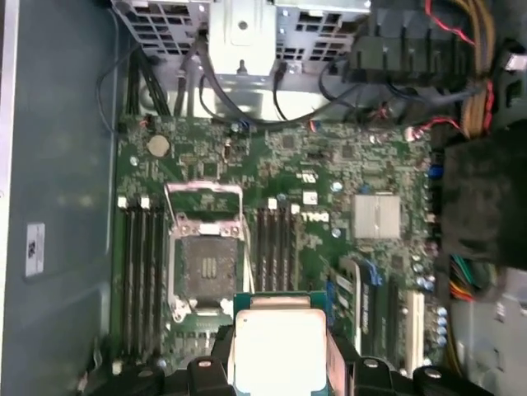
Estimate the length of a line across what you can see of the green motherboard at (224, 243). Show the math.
Actual size ~ 30.4 cm
Edge pixels: (114, 243), (429, 243)
Size in pixels = 429 - 114 = 315 px
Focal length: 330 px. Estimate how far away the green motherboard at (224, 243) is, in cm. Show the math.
Distance from the camera = focal length * actual size / size in pixels = 330 * 30.4 / 315 = 31.8 cm
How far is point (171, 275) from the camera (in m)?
0.307
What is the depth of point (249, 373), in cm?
15.1
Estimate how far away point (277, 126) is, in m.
0.310
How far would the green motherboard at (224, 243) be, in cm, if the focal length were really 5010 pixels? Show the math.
Distance from the camera = focal length * actual size / size in pixels = 5010 * 30.4 / 315 = 483.5 cm
